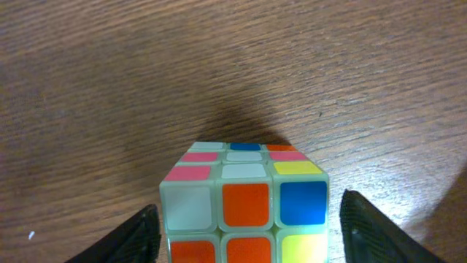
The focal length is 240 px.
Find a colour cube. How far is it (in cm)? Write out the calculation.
Position in the image: (245, 190)
Edges: (162, 202), (327, 202)
Apparent span = 327 − 162 = 165 px
Actual span ≈ 5.5 cm
Distance from the camera = focal length × actual span / apparent span = 240 × 5.5 / 165 = 8.0 cm
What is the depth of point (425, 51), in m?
0.125
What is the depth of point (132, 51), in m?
0.125
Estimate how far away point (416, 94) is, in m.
0.129
